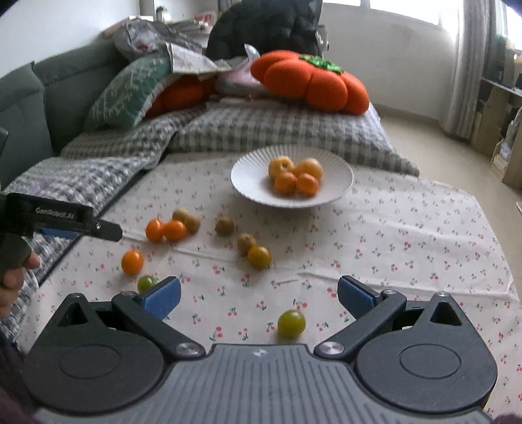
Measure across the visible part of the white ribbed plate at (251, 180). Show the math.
True size: about 21.3 cm
Opposite edges: (231, 170), (352, 183)
Apparent size = sqrt((352 - 231)^2 + (183 - 170)^2) = 122 px
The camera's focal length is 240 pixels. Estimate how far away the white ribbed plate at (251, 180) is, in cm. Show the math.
Depth = focal length * true size / apparent size = 240 * 21.3 / 122 = 41.9 cm
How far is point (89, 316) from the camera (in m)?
0.06
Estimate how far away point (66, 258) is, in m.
0.34
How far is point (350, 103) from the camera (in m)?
0.57
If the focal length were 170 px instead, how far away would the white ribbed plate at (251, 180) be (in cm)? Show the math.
Depth = focal length * true size / apparent size = 170 * 21.3 / 122 = 29.7 cm
